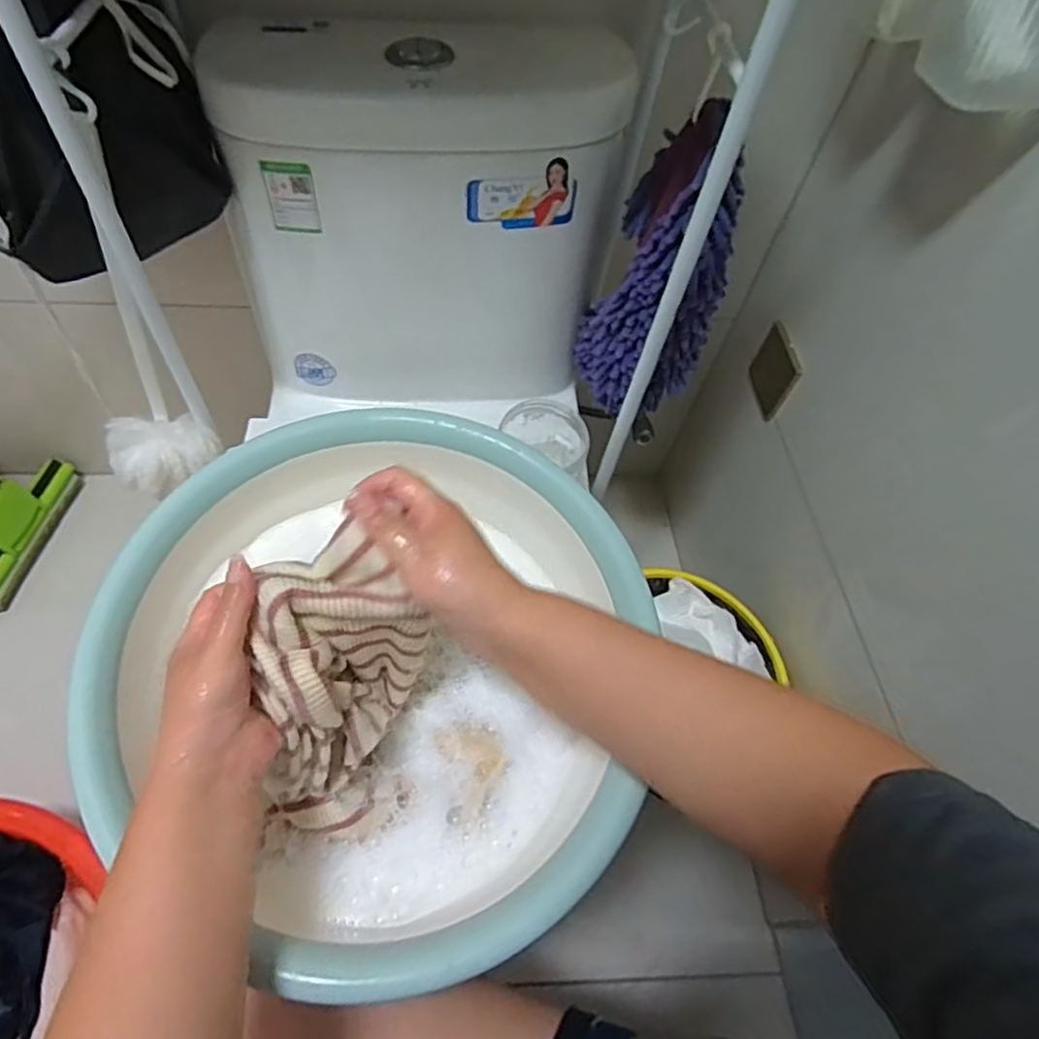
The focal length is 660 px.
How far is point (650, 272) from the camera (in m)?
0.601
